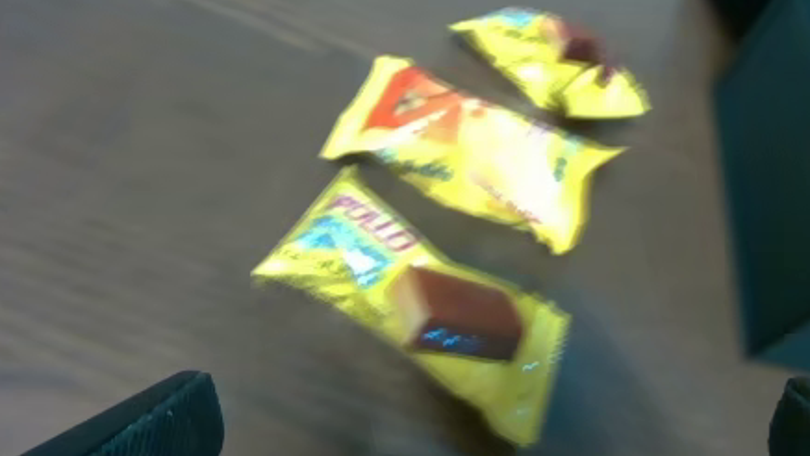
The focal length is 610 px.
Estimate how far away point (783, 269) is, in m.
0.25
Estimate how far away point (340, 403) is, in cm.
20.3
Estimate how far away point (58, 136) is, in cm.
23.4
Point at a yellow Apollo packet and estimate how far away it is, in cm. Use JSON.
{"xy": [506, 167], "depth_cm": 24.8}
